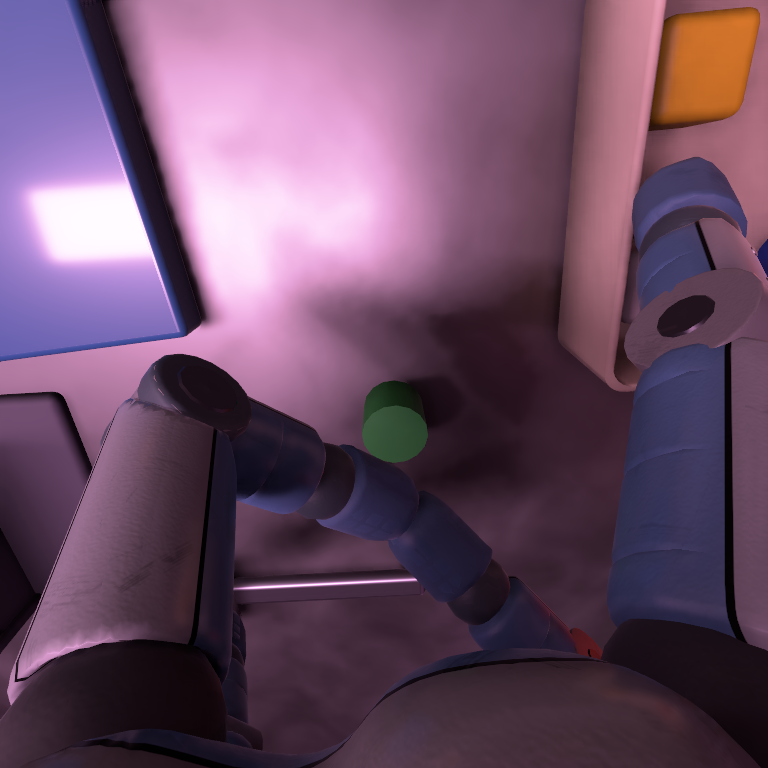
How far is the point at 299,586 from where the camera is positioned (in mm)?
227

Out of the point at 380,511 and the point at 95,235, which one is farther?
the point at 95,235

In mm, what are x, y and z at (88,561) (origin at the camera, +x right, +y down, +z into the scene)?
(-36, 21, 52)

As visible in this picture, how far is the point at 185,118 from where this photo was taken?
0.148m

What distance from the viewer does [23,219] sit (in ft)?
0.471

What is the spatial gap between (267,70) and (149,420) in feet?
0.424

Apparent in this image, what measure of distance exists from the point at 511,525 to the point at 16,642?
0.292 metres

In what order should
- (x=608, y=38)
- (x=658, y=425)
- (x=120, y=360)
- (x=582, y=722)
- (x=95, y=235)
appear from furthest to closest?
(x=120, y=360) → (x=95, y=235) → (x=608, y=38) → (x=658, y=425) → (x=582, y=722)

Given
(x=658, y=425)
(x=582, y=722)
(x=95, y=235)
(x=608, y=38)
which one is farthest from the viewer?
(x=95, y=235)

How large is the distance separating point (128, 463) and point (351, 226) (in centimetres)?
12.3

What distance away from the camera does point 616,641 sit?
4.9cm

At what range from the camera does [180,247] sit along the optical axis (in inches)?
6.49

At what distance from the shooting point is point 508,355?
0.603 ft

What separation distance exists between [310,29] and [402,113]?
37 mm

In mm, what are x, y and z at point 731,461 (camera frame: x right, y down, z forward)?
(41, 9, 51)

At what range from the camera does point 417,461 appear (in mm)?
205

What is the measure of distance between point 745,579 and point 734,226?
0.259 feet

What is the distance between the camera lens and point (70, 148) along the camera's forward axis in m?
0.135

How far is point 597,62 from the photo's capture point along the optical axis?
0.128m

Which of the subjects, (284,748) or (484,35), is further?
(284,748)

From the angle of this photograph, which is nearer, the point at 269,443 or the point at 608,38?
the point at 269,443

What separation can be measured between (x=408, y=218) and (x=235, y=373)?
95 millimetres

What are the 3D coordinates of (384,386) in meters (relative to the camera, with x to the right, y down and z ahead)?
(0.000, 0.001, 0.184)
